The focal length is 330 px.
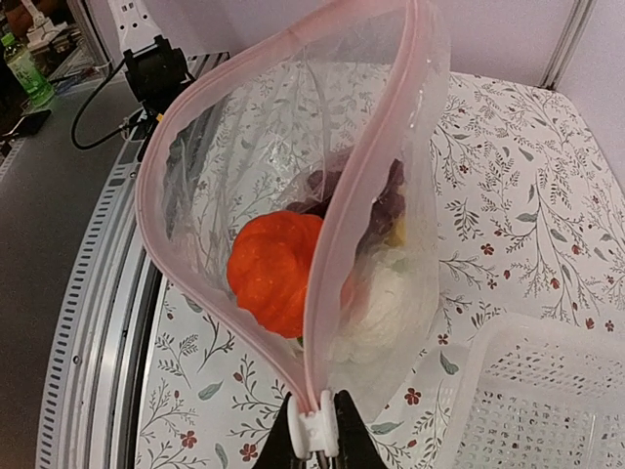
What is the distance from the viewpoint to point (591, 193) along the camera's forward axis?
1.344 ft

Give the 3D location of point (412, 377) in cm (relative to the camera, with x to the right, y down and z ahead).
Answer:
(9.8, 14.5, 30.1)

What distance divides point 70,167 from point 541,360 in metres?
0.71

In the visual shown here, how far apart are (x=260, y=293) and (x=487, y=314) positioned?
278 mm

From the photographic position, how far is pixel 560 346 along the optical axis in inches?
8.46

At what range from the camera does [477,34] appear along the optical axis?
53.8 cm

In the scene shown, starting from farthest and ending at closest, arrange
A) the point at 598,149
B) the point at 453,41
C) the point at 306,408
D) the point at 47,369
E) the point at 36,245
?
the point at 453,41
the point at 598,149
the point at 36,245
the point at 47,369
the point at 306,408

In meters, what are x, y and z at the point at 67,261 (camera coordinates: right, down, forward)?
(-0.344, 0.040, 0.377)

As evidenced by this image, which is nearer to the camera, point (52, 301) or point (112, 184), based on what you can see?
point (52, 301)

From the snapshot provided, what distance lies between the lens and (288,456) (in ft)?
0.20

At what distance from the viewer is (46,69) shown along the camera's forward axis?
0.85m

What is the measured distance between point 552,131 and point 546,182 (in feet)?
0.48

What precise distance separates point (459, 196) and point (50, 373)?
1.893 ft

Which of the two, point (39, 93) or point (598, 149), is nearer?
point (598, 149)

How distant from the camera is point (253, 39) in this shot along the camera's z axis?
1.956ft

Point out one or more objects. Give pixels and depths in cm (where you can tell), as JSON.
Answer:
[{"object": "orange round fruit", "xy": [273, 269], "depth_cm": 17.4}, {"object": "pink zipper", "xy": [377, 186]}]

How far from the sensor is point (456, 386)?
0.29m

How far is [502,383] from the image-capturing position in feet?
0.92
